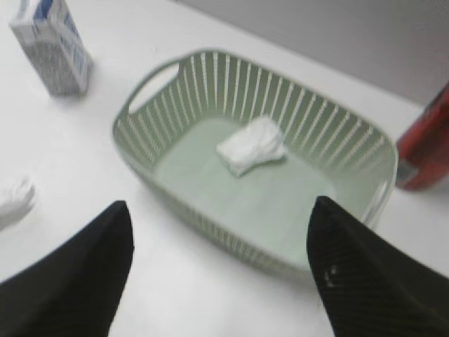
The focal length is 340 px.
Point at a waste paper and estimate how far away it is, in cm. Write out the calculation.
Position in the image: (251, 144)
Endpoints: (228, 166), (280, 130)
Span in the image = √((280 − 228)² + (166 − 130)²) = 63 px
True span ≈ 6.3 cm
Depth = focal length × true span / span in the image = 340 × 6.3 / 63 = 34.0 cm
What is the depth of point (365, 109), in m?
0.382
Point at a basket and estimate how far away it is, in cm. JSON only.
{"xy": [365, 159], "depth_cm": 29.1}
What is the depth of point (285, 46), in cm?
42.7
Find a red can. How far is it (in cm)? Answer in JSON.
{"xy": [426, 141], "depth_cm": 29.3}
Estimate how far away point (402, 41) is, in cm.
34.4
